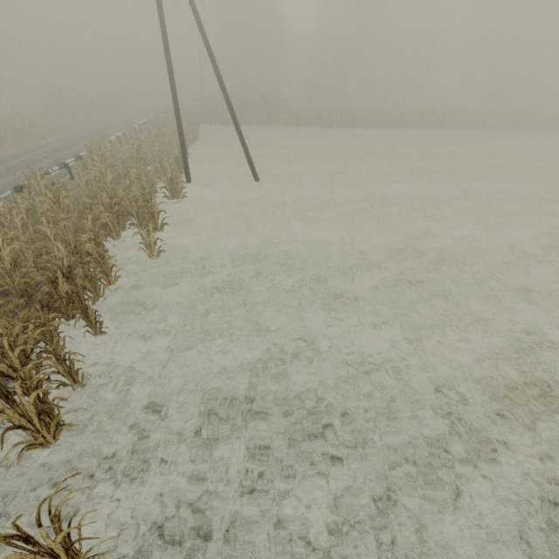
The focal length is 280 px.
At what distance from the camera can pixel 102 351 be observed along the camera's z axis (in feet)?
20.1

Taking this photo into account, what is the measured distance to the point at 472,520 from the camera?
381 cm

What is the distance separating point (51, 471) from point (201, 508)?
239 cm

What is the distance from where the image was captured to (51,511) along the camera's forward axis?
9.18 feet

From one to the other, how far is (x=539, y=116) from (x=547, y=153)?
43.4ft

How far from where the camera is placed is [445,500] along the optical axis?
3992 mm

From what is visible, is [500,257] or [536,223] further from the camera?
[536,223]

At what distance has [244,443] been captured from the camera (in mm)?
4594

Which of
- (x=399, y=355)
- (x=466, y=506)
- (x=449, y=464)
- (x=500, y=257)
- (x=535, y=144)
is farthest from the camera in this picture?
(x=535, y=144)

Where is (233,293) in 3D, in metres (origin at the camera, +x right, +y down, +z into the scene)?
(-1.29, 0.41, 7.89)

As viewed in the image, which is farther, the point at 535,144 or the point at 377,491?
the point at 535,144

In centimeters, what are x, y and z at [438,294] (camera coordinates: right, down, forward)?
(452, 43, 793)

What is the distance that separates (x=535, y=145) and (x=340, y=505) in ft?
111

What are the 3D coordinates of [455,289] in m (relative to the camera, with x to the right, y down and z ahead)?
(5.12, 0.29, 8.12)

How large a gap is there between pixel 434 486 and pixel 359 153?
24289mm

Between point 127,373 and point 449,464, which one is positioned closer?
point 449,464

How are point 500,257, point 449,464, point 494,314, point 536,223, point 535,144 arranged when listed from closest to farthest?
point 449,464, point 494,314, point 500,257, point 536,223, point 535,144

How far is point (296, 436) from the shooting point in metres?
4.70

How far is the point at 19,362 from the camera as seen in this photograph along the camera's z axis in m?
4.74

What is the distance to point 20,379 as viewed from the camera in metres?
4.80
